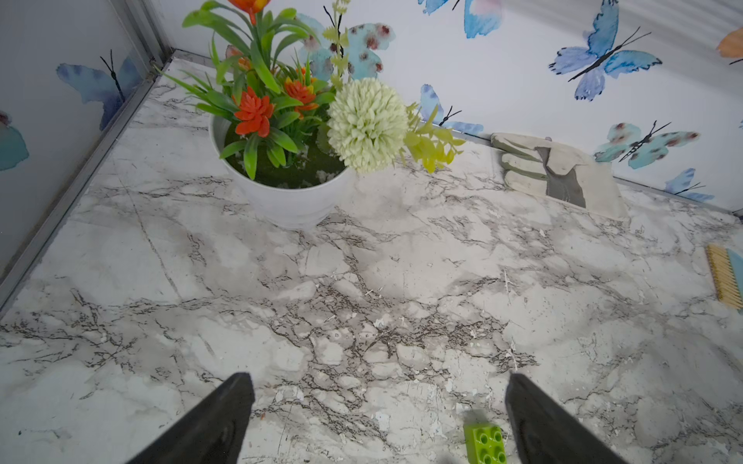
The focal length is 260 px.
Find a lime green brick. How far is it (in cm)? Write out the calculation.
Position in the image: (485, 444)
Edge pixels: (465, 443), (504, 443)
Apparent span = 504 − 465 = 39 px
Physical span ≈ 3.8 cm
Depth = focal length × physical span / apparent span = 260 × 3.8 / 39 = 25.3 cm
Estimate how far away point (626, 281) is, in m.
0.41
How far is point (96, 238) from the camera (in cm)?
27.2
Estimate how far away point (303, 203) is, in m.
0.23
